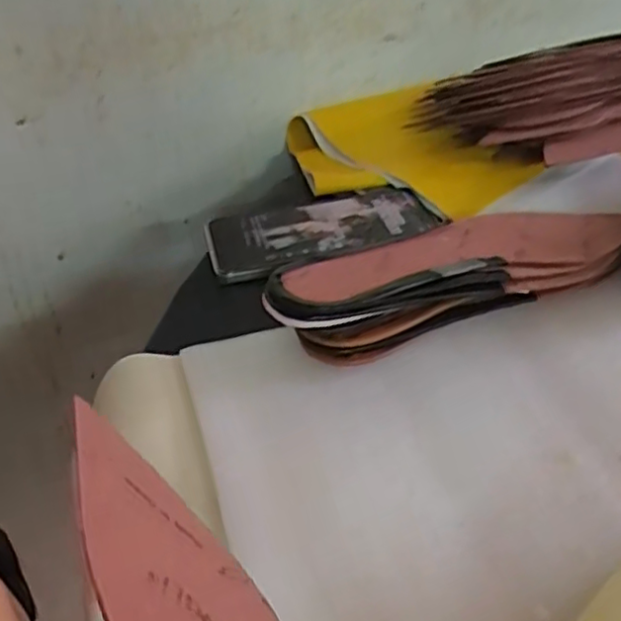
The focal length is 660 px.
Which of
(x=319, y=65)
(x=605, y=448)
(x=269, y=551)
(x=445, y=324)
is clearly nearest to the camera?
(x=269, y=551)

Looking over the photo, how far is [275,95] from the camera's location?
593mm

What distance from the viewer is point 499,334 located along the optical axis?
15.29 inches

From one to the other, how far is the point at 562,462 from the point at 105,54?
42.7 centimetres

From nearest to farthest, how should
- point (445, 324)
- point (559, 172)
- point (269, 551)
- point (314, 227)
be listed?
point (269, 551), point (445, 324), point (314, 227), point (559, 172)

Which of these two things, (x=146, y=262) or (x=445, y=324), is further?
(x=146, y=262)

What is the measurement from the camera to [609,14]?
678 mm

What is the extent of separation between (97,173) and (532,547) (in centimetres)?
45.0

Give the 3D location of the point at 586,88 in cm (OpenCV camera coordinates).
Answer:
(23.6, -18.9, 56.5)

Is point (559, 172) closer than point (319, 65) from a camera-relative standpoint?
Yes

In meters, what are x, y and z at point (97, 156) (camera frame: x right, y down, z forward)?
(-0.179, -0.129, 0.557)

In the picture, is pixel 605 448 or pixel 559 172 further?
pixel 559 172

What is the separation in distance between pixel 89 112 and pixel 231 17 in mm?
139

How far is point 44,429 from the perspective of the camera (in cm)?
68.4

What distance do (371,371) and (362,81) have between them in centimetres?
36.8

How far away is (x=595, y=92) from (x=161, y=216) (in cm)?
39.7

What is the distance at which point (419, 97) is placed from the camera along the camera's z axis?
599 mm

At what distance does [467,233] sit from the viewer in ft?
1.425

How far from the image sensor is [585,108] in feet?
1.850

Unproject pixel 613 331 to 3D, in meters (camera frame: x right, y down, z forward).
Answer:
(0.181, 0.013, 0.396)

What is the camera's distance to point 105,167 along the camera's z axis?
0.566m

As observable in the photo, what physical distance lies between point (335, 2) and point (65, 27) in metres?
0.228

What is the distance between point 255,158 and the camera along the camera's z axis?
0.618 metres
